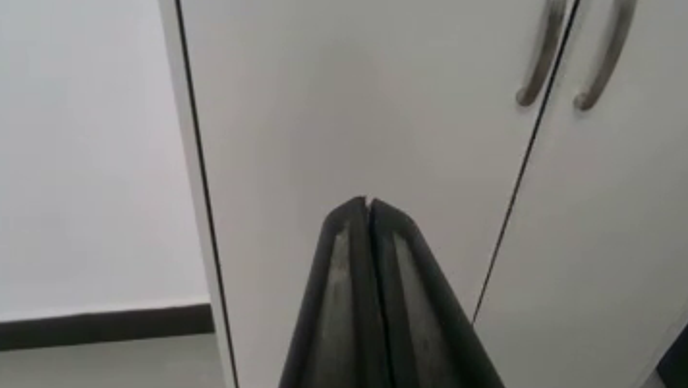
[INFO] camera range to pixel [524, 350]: 66 cm.
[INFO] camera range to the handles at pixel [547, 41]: 39 cm.
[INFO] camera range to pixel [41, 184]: 74 cm.
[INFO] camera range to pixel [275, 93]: 39 cm.
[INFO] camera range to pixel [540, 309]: 61 cm.
